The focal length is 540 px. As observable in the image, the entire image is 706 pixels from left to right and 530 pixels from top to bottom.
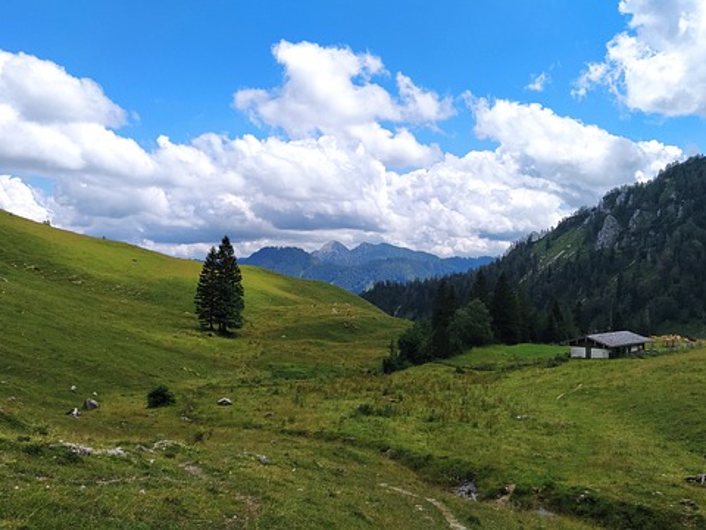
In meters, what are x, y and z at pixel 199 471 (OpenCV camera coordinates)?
(-6.88, 9.27, 24.29)

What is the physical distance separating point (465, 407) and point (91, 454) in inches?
1447

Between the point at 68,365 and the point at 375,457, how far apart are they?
35.4m

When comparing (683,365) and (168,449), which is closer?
(168,449)

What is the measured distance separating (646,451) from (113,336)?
63943 millimetres

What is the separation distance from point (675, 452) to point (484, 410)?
17.3 m

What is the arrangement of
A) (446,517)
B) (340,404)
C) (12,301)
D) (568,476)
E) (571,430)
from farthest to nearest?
(12,301), (340,404), (571,430), (568,476), (446,517)

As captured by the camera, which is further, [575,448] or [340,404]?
[340,404]

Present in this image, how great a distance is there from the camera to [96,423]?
3906cm

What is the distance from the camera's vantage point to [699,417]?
40405 millimetres

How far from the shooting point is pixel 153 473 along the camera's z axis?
22.0 m

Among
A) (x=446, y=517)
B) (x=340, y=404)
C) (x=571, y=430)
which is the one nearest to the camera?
(x=446, y=517)

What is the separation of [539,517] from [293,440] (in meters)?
18.3

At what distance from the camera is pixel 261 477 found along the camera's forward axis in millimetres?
25042

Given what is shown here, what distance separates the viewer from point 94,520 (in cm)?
1430

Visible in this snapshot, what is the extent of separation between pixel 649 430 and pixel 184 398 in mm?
41358

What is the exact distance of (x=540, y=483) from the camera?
3138 cm

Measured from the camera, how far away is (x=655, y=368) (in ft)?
187

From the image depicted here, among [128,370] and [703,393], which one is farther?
[128,370]

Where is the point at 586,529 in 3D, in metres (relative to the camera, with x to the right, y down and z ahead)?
(11.33, 12.83, 26.00)

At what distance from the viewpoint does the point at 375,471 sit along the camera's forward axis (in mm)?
33479

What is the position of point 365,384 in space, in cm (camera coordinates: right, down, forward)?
(157, 1474, 6623)

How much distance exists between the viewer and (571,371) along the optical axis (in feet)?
215
